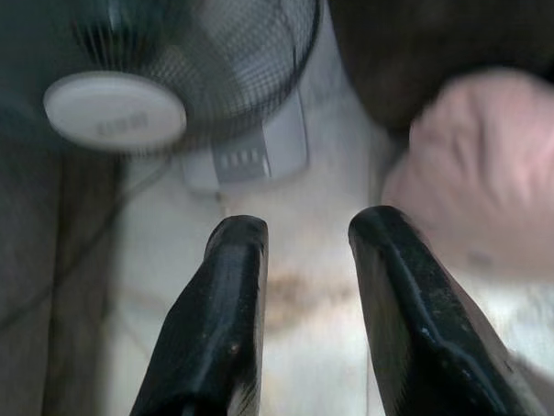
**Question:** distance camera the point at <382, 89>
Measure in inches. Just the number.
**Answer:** 17.0

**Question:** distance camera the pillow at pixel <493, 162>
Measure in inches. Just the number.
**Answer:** 13.5

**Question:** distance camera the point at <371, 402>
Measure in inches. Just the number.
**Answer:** 22.6

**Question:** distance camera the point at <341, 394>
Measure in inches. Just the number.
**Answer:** 22.9

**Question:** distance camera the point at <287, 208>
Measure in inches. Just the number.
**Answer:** 25.0

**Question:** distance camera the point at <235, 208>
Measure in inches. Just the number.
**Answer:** 25.8

